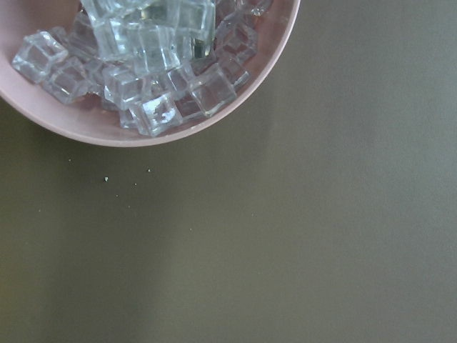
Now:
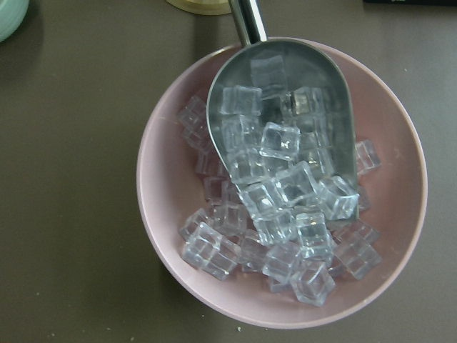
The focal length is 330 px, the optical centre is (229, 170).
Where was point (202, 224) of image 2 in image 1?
[44, 34]
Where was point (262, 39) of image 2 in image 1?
out of view
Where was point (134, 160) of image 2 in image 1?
out of view
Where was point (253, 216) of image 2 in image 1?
[93, 21]
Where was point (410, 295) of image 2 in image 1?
[297, 173]
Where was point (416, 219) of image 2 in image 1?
[278, 46]
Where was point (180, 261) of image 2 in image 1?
[5, 65]
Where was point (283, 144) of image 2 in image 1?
out of view
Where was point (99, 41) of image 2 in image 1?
out of view
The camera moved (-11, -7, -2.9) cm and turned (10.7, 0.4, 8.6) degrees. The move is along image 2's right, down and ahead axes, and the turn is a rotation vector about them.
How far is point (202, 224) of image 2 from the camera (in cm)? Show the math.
In image 1: (44, 34)
Lens distortion: small
Corrected for the turn = (44, 34) rotated by (-10.7, -0.4, -8.6) degrees = (37, 128)
Shift in x = 37 - 202 = -165 px
Pixels from centre = 37 - 229 = -192 px
Depth = (focal length * move right - pixels from centre * move ahead) / shift = (330 * (-11) - (-192) * (-2.9)) / (-165) = (-3630 - 556.8) / (-165) = -4186.8 / (-165) = 25.4 cm
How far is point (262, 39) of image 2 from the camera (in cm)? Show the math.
In image 1: out of view, so can't triangulate
Depth: about 22.0 cm
